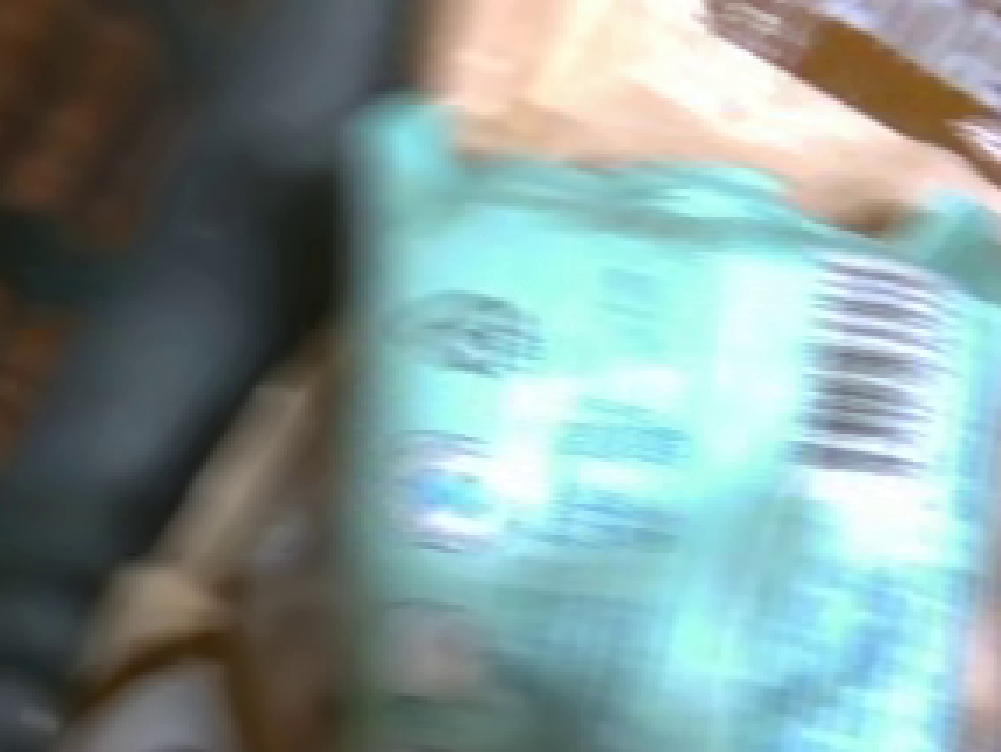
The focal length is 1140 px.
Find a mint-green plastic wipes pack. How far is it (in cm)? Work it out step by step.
Pixel: (677, 382)
Edges: (351, 618), (956, 657)
Size in the image = √((956 − 351)² + (657 − 618)²) = 606 px
Actual size ≈ 6.8 cm
Depth = focal length × actual size / size in the image = 1140 × 6.8 / 606 = 12.8 cm
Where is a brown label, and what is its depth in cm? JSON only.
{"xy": [988, 5], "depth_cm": 15.8}
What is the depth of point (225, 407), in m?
0.179
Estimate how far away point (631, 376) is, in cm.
12.4
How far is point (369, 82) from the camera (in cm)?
17.1
